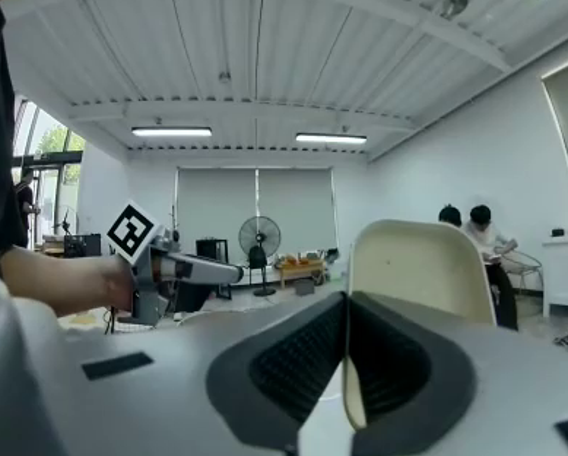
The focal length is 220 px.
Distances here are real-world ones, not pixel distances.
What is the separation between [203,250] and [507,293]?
4.502 metres

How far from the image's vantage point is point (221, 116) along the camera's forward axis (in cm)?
299.7

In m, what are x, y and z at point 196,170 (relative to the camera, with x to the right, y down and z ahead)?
(-2.006, -1.221, 4.946)

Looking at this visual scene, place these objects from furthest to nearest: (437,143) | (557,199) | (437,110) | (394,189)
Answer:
(394,189) > (437,143) > (437,110) > (557,199)

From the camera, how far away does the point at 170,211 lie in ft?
15.876

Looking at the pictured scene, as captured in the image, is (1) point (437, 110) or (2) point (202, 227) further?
(2) point (202, 227)

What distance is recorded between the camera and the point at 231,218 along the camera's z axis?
501.5 cm

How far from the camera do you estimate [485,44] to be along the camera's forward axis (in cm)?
115.0

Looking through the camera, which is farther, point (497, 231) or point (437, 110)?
point (437, 110)

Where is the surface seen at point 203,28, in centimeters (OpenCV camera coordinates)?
(-89.1, -175.9, 159.6)

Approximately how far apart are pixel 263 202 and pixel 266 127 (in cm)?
175.6

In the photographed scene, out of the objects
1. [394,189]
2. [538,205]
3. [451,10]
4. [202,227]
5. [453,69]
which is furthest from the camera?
[202,227]

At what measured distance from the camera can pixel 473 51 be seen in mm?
1191

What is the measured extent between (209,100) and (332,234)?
12.397ft

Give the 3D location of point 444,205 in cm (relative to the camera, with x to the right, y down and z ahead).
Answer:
(263.6, -29.4, 299.9)

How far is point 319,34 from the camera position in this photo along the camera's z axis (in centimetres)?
160.6

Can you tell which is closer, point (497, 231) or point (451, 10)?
point (451, 10)

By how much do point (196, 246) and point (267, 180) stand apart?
2056 millimetres

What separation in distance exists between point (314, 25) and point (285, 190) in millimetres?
3746

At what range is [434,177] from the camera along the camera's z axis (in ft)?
10.301

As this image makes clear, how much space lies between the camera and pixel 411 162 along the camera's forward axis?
3.715m

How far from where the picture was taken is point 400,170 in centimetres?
409.5

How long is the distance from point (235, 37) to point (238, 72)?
555 millimetres
